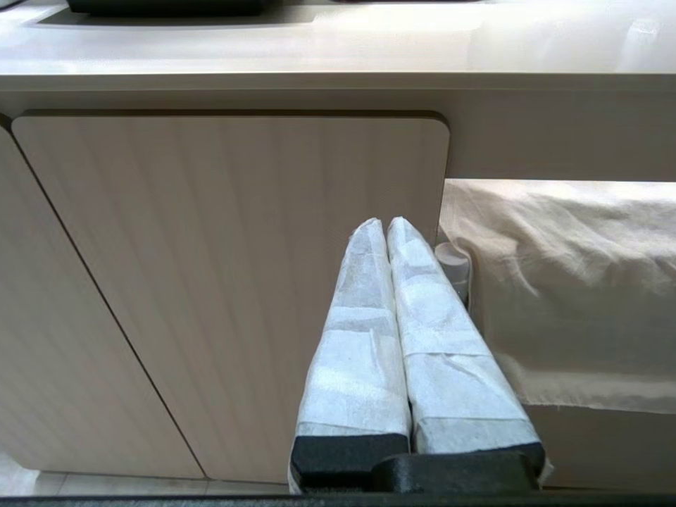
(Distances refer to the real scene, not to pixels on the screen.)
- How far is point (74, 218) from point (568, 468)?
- 945 millimeters
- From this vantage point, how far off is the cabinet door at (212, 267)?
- 538 millimeters
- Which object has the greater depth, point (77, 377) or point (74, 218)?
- point (77, 377)
